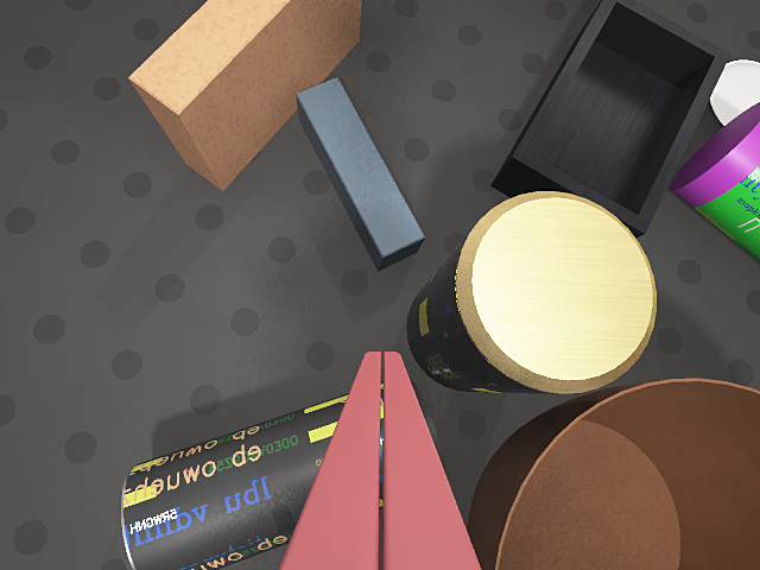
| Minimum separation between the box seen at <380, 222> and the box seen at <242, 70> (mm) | 6 |
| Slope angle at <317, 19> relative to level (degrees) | 90 |
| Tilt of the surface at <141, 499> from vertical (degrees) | 60 |
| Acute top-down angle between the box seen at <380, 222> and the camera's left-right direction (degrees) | 63 |
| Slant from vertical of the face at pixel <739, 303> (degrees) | 90 |
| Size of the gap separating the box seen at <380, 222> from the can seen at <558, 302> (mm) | 18 |
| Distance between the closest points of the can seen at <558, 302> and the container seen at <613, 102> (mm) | 51 |
